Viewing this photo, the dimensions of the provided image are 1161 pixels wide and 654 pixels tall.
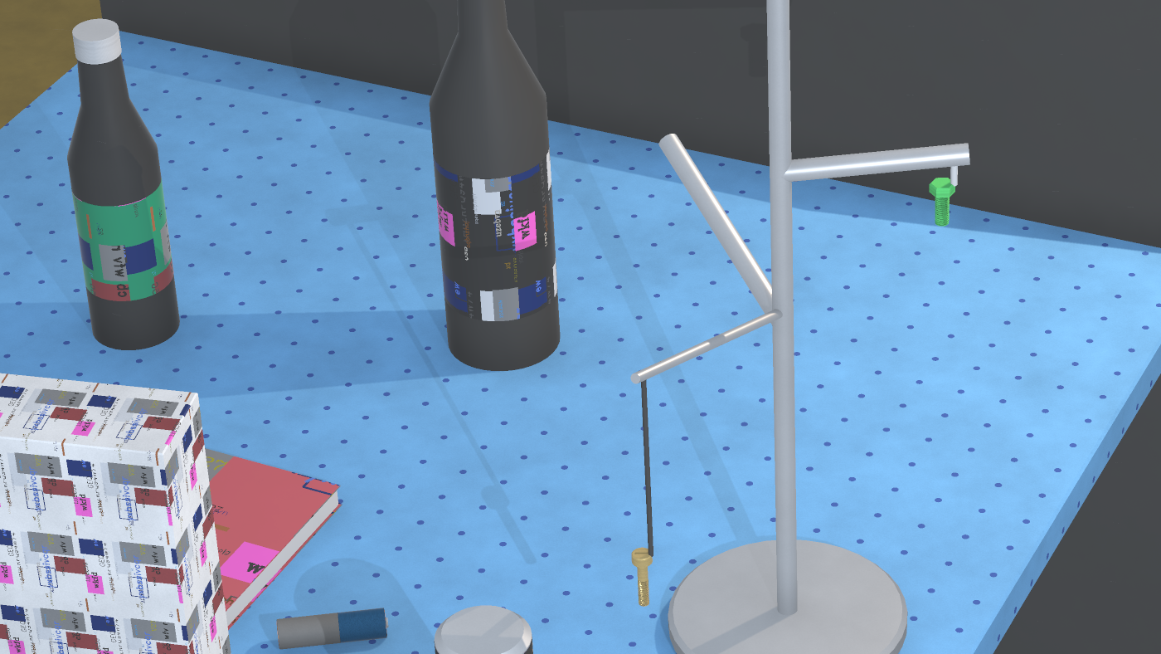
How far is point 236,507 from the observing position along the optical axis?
2222mm

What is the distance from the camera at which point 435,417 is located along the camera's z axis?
232.0cm

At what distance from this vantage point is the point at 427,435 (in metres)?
2.304

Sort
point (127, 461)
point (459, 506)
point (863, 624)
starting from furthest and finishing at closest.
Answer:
point (459, 506) > point (863, 624) > point (127, 461)

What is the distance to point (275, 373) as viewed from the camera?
2371mm

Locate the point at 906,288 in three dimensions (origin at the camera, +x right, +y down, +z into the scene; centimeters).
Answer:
(22.3, -2.6, 242.3)

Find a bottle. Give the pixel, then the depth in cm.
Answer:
(119, 202), 233.7 cm

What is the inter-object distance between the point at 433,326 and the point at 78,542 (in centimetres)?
58.4

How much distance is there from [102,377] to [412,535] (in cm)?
28.7

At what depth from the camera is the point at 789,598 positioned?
2103 millimetres

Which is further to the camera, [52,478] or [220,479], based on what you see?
[220,479]

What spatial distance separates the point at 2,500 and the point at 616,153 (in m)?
0.832

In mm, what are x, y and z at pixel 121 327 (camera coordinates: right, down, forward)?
(-310, 0, 2393)

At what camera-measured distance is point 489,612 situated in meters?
1.931

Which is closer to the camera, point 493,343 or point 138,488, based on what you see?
point 138,488

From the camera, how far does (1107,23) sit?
237.5 centimetres

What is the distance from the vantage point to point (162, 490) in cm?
182.7

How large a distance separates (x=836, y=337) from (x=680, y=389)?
0.119 m
